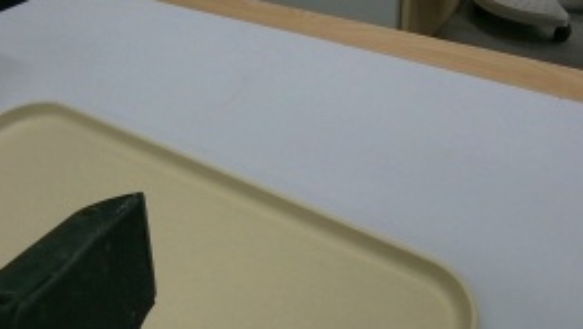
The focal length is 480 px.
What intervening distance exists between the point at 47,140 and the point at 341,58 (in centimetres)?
25.2

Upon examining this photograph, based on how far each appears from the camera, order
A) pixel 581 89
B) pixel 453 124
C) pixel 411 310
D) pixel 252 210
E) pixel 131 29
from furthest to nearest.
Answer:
pixel 131 29 → pixel 581 89 → pixel 453 124 → pixel 252 210 → pixel 411 310

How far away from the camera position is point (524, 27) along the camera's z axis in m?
1.688

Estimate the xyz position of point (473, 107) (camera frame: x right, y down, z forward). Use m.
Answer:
(0.144, -0.045, 0.369)

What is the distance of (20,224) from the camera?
0.307 metres

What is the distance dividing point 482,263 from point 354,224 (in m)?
0.074

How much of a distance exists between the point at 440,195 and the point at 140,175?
0.655ft

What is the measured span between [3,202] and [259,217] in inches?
6.71

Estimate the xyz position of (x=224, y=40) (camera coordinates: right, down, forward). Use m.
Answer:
(-0.066, -0.123, 0.491)

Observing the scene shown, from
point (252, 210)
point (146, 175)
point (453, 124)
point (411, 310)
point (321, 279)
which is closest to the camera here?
point (411, 310)

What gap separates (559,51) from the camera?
5.020 feet

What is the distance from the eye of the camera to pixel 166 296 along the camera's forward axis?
25.5 cm

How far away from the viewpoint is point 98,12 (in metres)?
0.569

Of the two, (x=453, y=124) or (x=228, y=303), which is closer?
(x=228, y=303)

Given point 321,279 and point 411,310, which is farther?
point 321,279

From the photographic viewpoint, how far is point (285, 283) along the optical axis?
254 millimetres

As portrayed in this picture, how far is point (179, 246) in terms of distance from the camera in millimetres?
281

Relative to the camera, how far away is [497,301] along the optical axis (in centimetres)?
23.5

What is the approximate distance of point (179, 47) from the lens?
1.594 feet

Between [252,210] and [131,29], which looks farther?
[131,29]

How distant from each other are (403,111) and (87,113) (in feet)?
0.798

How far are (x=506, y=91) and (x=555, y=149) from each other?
7.9 centimetres

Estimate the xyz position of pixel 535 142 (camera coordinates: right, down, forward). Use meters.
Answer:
(0.174, -0.016, 0.330)
